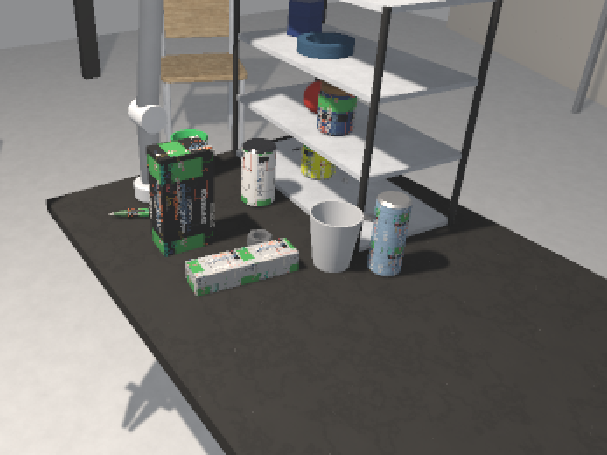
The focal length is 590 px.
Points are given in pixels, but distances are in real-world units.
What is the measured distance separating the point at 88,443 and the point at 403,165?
1160mm

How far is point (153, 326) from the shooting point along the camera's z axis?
84.4cm

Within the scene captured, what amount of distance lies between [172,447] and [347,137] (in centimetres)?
100.2

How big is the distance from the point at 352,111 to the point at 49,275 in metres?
1.561

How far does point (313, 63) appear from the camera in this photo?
1.046 m

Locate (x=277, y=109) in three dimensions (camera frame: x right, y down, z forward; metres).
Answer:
(-0.055, -0.244, 1.219)

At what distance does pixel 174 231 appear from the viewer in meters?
0.975

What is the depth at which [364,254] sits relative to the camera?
41.17 inches

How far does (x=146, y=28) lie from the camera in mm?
982

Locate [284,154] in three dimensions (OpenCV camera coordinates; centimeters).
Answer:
(-4.5, -16.5, 134.8)

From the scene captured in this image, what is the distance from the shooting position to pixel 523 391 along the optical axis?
81.1cm

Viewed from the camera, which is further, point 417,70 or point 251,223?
point 251,223

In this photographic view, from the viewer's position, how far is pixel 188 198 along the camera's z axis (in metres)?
0.959

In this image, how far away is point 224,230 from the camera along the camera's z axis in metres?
1.078

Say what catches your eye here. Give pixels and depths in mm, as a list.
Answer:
- cup [334,238]: 946 mm
- box [181,195]: 947 mm

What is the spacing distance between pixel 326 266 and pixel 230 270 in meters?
0.165
